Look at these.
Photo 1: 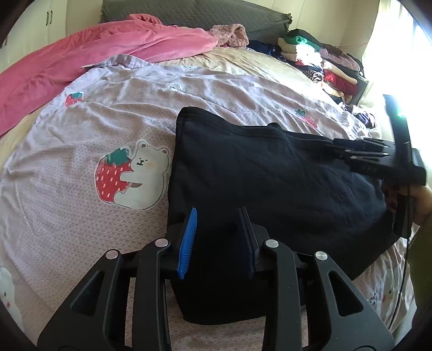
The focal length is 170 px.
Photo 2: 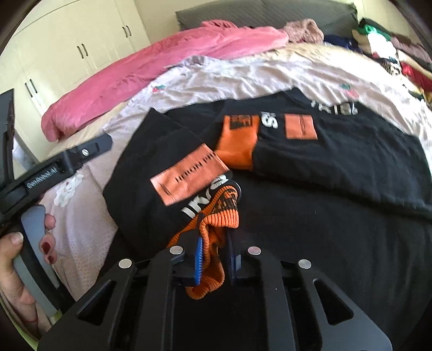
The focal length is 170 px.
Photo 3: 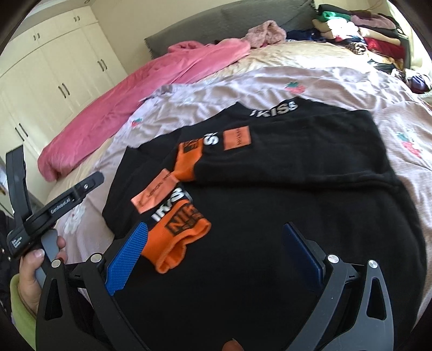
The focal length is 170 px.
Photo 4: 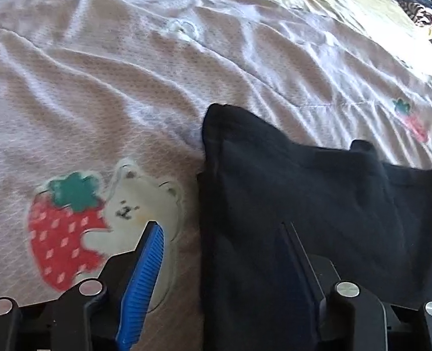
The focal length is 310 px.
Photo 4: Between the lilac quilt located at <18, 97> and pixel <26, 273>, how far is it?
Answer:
Straight line: 133 mm.
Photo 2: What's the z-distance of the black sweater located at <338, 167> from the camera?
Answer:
Looks like 128 mm.
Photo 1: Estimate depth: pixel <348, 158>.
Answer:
Somewhere near 178 mm.
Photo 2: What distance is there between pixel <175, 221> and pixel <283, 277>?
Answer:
Straight line: 109 mm.
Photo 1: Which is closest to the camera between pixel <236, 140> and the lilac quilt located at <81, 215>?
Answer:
The lilac quilt located at <81, 215> is nearer.
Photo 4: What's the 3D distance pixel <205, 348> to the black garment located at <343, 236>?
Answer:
Best guess: 109 mm.
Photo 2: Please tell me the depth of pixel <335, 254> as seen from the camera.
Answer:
Approximately 95 mm.
